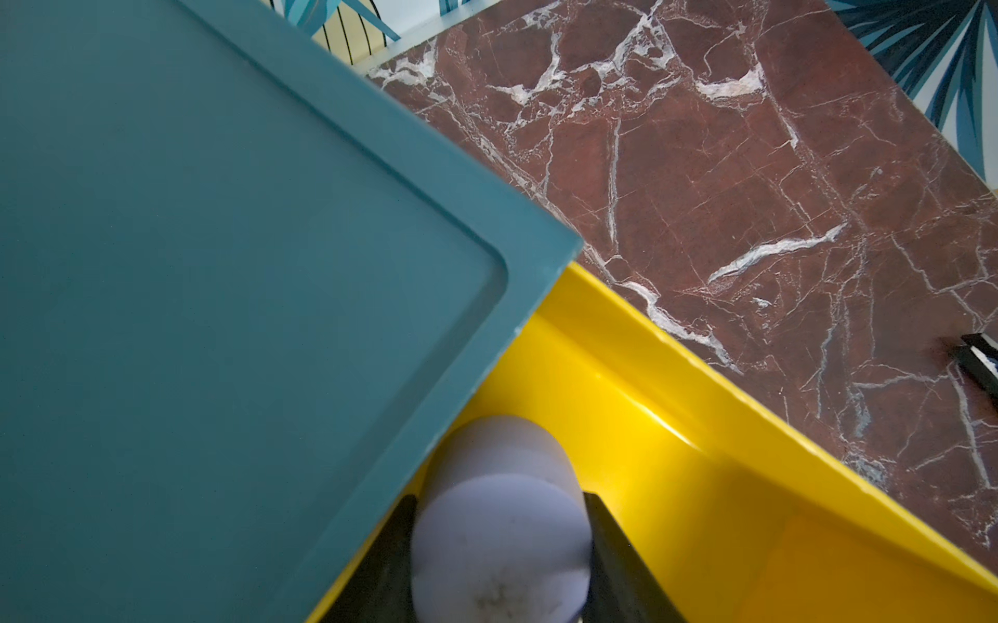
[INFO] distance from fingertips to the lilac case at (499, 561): 0.02 meters
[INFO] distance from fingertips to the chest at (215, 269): 0.09 meters
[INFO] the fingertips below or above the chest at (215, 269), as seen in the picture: below
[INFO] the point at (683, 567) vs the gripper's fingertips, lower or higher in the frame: lower
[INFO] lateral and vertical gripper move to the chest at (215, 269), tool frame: 0.06 meters left / 0.06 meters up
